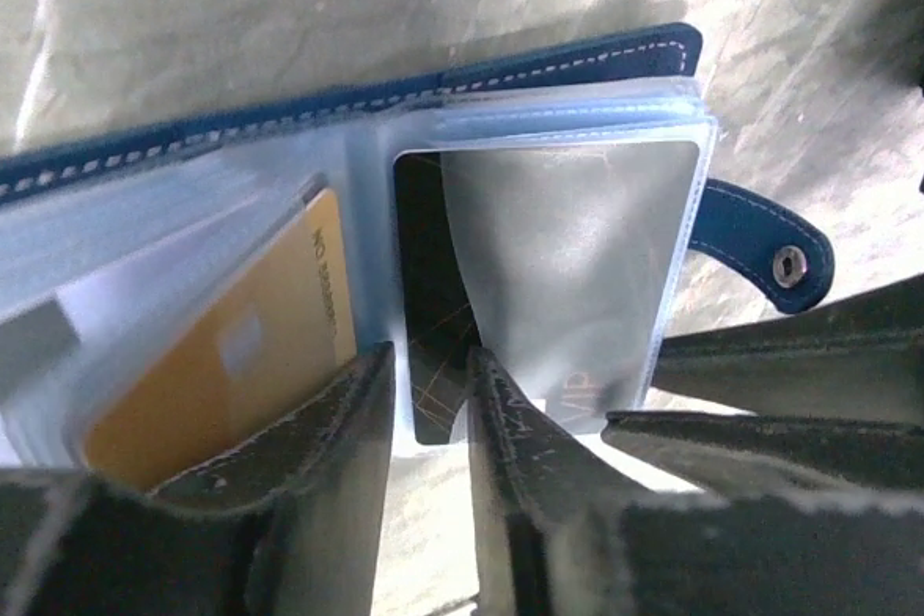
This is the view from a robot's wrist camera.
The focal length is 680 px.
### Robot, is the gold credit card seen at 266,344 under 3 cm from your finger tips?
no

